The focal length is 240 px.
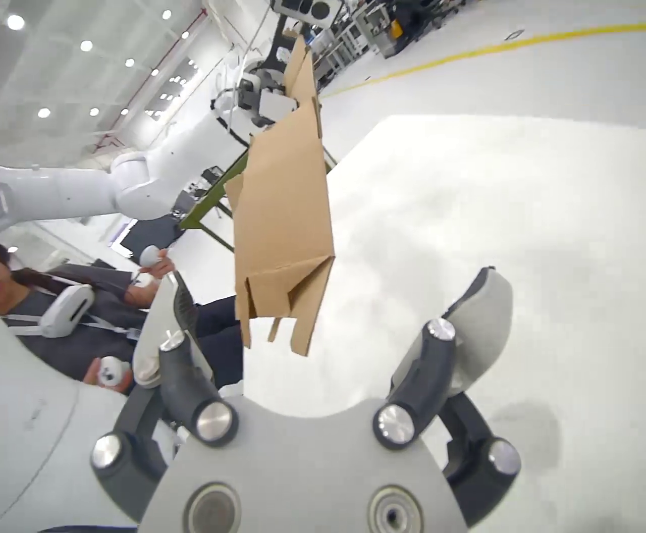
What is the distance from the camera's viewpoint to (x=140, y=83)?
18.025 ft

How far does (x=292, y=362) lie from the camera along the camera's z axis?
0.359 meters

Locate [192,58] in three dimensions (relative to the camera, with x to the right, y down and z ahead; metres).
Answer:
(-2.858, -4.737, 5.587)

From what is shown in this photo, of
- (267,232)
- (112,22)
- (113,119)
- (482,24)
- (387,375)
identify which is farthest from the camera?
(113,119)

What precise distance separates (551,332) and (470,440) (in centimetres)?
17.0

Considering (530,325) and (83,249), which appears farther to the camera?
(83,249)

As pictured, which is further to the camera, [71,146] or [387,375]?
[71,146]

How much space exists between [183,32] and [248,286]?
810.6 cm

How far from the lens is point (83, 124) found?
16.291ft

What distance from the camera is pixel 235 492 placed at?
45 mm

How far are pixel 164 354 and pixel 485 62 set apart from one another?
257.0 cm

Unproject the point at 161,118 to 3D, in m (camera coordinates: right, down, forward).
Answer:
(-3.664, -3.327, 5.771)

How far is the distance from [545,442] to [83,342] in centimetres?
95.7

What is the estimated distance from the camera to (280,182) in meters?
0.175

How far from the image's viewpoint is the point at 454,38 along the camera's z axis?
2.317 m

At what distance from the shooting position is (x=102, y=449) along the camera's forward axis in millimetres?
60

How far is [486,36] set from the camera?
1883 millimetres

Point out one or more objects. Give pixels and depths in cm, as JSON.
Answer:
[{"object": "carton", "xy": [281, 211], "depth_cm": 17.1}]
